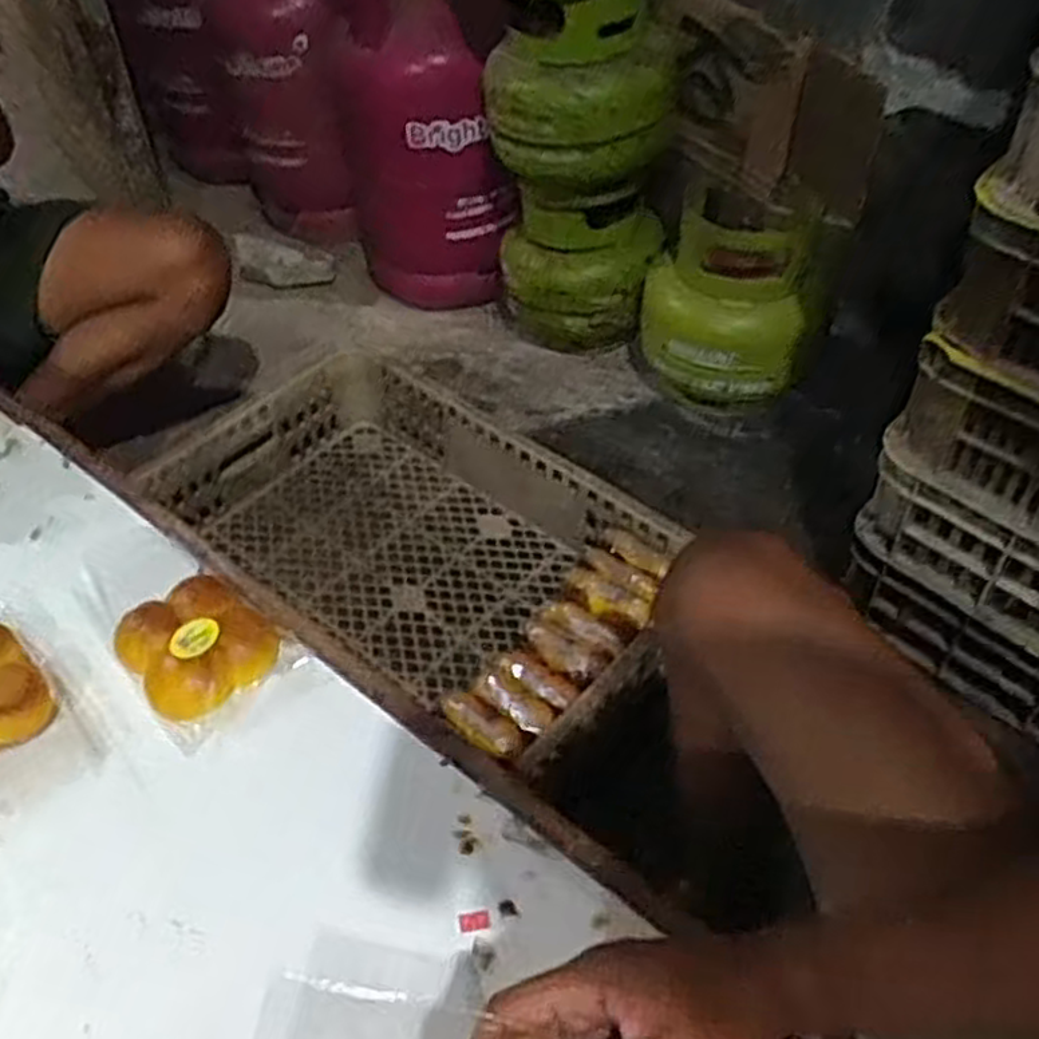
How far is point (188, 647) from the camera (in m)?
0.755
